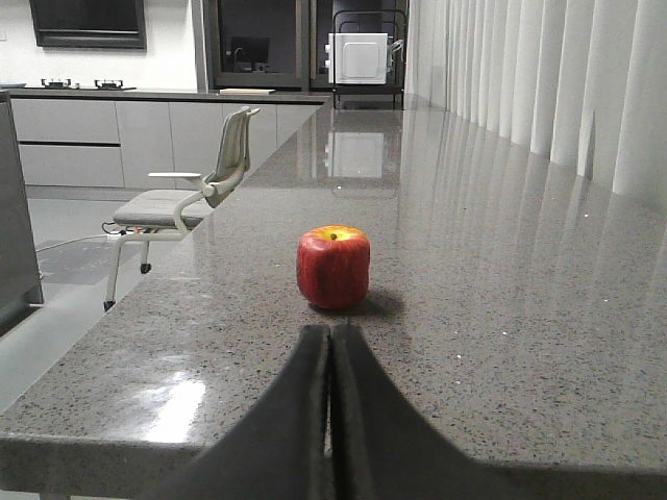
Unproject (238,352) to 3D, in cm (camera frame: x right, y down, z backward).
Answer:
(-7.0, 8.9, -37.8)

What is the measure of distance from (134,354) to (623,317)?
400 mm

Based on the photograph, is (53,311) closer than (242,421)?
No

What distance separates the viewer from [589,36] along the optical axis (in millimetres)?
1087

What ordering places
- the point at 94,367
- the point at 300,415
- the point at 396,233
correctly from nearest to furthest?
the point at 300,415
the point at 94,367
the point at 396,233

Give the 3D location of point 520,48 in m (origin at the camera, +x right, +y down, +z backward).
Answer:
(0.528, -0.515, -1.472)

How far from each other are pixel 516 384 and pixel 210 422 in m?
0.199

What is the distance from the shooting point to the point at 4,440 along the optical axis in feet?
0.971

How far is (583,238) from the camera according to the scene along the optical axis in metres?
0.660

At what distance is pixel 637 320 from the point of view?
1.452 feet

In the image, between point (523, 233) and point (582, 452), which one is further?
point (523, 233)

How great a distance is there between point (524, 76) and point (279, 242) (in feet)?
3.629

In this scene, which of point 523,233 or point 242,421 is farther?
point 523,233

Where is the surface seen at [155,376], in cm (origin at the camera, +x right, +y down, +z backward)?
(-11.9, 9.8, -34.7)

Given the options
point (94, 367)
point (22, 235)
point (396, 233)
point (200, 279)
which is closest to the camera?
point (94, 367)

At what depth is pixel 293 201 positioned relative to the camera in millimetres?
836

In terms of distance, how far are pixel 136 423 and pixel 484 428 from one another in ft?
0.666

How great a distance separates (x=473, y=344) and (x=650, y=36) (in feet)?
2.324

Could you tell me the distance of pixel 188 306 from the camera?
0.451m

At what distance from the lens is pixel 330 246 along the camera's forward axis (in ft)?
1.416

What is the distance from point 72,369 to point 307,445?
1.117ft

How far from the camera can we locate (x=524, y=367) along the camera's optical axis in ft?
1.209

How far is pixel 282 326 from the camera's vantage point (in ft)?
1.368
